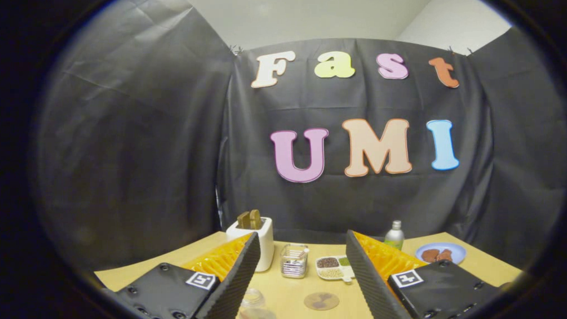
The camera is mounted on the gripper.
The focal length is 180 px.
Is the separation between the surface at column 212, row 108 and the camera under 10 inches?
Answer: No
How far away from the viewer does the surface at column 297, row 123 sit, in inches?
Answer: That's 36.5 inches.
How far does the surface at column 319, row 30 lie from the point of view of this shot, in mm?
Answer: I'd say 1019 millimetres.
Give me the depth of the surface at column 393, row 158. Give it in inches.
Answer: It's 29.9 inches away.
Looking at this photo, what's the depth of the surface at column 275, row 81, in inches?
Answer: I'd say 38.8 inches.
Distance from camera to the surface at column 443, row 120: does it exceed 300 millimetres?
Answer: Yes
